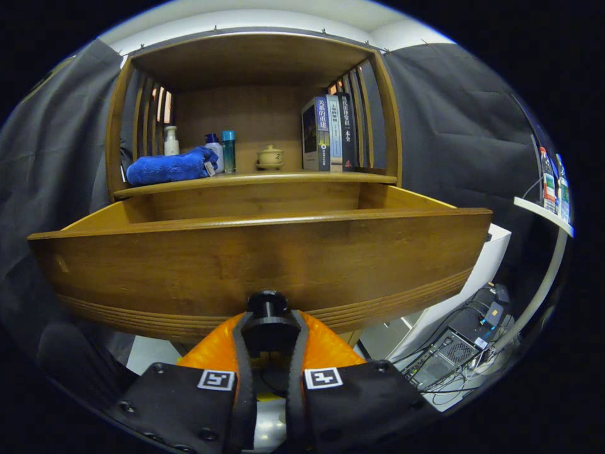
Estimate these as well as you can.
Operator: Distance of the small lidded pot at x=270, y=157 from the lens (cm)? A rough figure will do. Leave out the unit.
Robot: 58
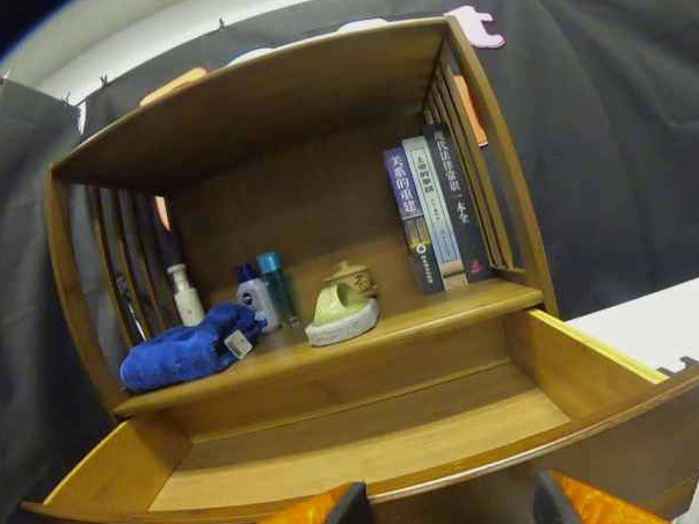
Operator: Distance of the wooden cabinet at x=317, y=248 from the lens (cm)? A rough figure will do. Leave out the unit.
Robot: 76
